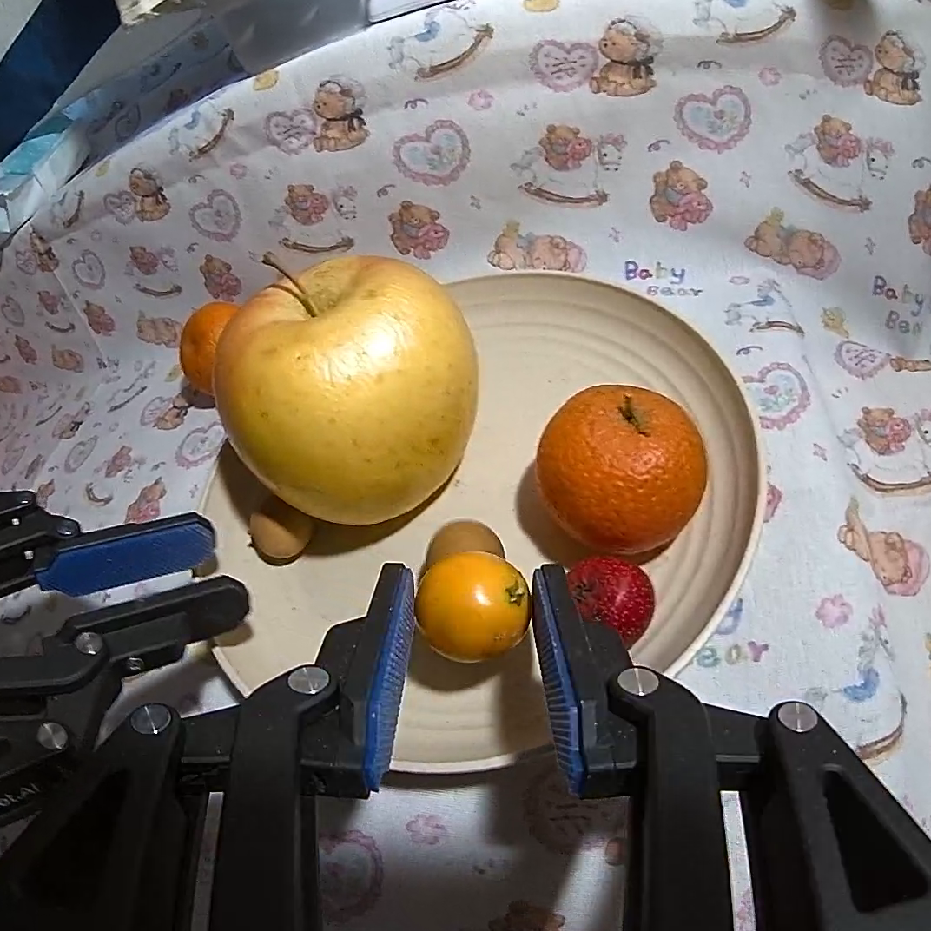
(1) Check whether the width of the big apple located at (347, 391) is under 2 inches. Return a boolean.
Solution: False
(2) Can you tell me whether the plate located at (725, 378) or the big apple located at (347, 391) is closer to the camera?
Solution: The big apple sits closer.
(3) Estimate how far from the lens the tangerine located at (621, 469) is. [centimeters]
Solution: Close to 13.1 centimeters.
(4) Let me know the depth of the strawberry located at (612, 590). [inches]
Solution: 4.9 inches from the camera.
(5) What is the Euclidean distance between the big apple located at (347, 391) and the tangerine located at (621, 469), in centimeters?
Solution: Around 7.3 centimeters, point to point.
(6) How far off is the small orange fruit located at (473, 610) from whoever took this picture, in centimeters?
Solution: About 11.2 centimeters from the camera.
